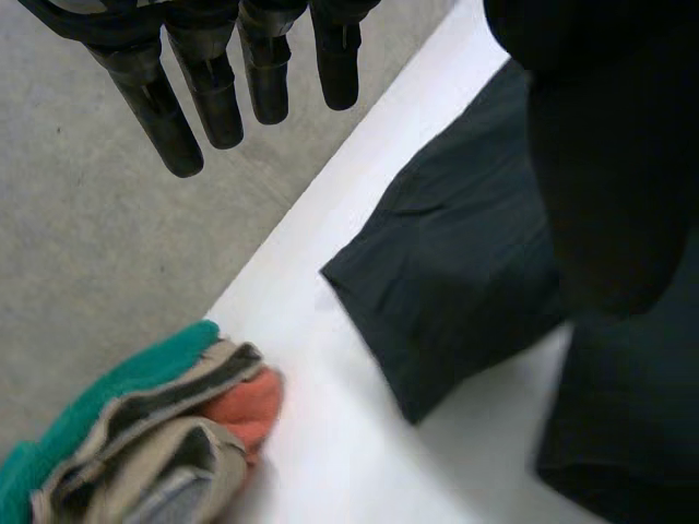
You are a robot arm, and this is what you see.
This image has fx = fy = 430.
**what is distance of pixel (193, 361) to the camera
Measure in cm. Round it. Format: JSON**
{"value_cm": 47}

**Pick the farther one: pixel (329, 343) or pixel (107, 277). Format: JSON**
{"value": "pixel (107, 277)"}

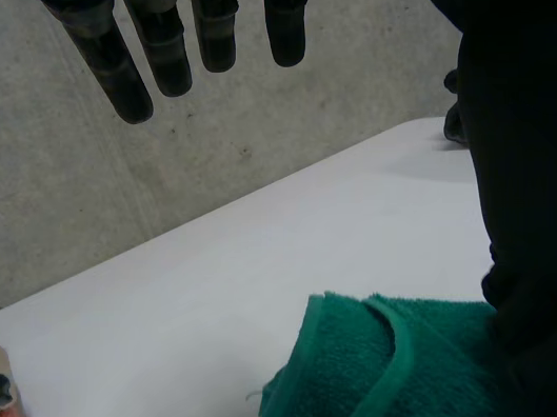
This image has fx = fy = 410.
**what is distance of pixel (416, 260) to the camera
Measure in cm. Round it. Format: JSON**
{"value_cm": 36}

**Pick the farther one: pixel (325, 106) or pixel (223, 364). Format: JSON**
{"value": "pixel (325, 106)"}

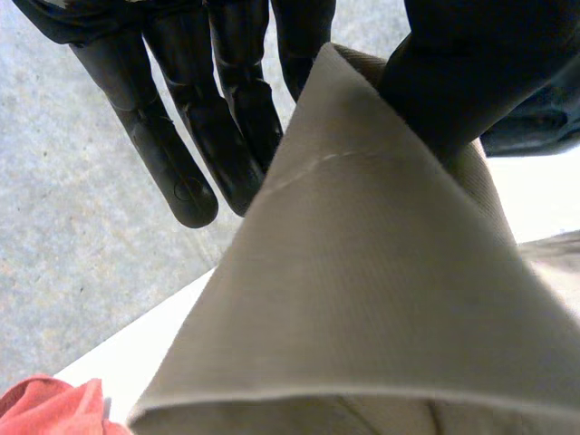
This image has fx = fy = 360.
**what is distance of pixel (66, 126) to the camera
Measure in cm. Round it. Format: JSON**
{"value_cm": 57}

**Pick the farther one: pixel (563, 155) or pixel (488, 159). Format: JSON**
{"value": "pixel (488, 159)"}

